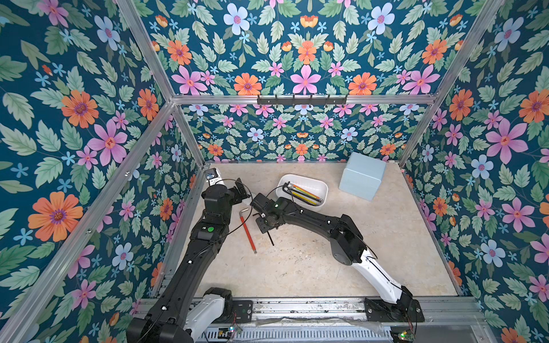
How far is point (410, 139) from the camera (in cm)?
113.7
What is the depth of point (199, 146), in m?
1.18
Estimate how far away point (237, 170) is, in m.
1.20
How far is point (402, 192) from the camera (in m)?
1.10
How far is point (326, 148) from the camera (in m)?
1.20
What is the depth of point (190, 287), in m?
0.45
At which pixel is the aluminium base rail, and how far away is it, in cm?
(371, 314), 74.1 cm
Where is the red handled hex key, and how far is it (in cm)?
(241, 218), 99.4 cm
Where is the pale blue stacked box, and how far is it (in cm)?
(363, 176), 94.9 cm
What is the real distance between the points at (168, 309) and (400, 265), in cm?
82.9
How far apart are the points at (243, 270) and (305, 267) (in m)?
0.25
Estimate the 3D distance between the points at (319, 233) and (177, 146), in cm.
84.1
